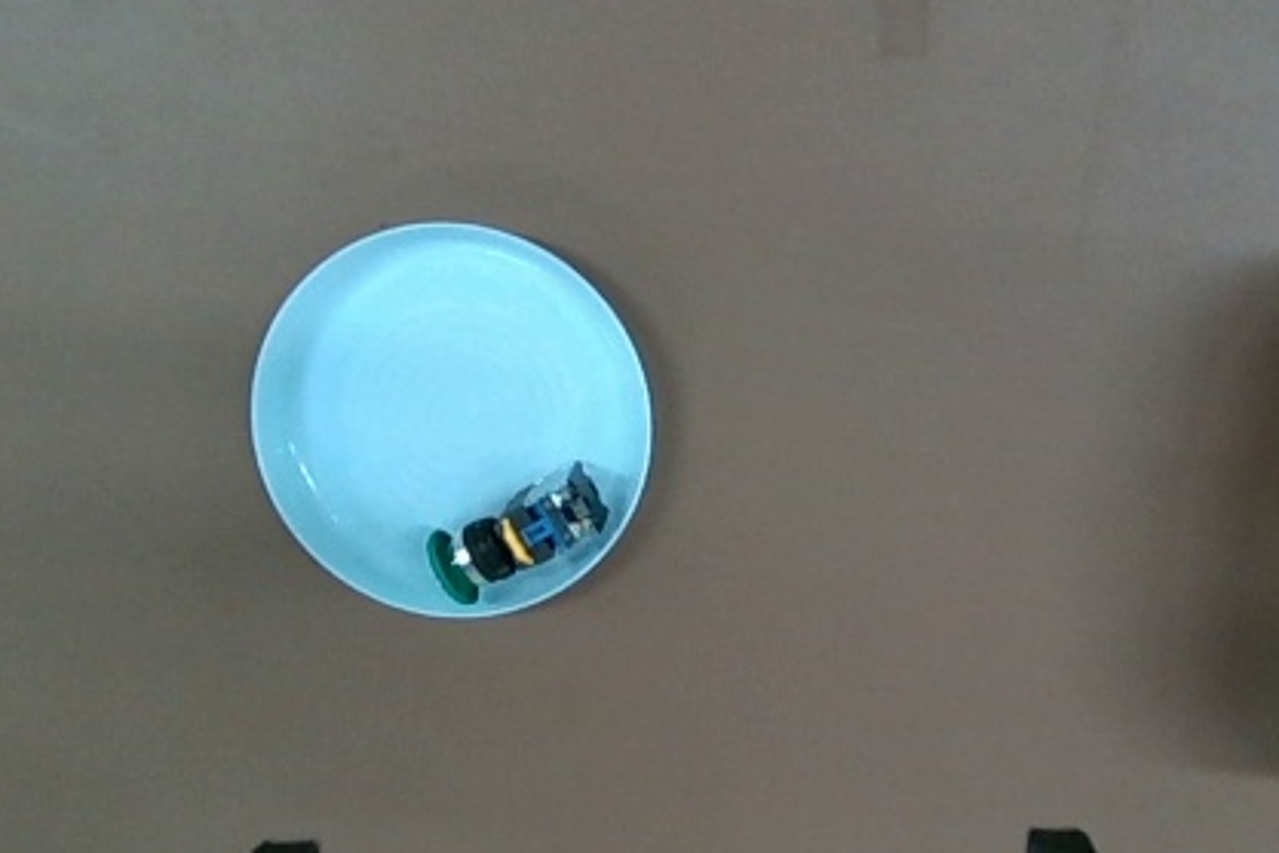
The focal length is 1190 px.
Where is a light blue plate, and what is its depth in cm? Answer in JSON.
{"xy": [446, 363], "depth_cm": 55.7}
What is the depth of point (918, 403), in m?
0.56
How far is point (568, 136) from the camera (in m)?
0.54
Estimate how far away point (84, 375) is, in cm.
56.4
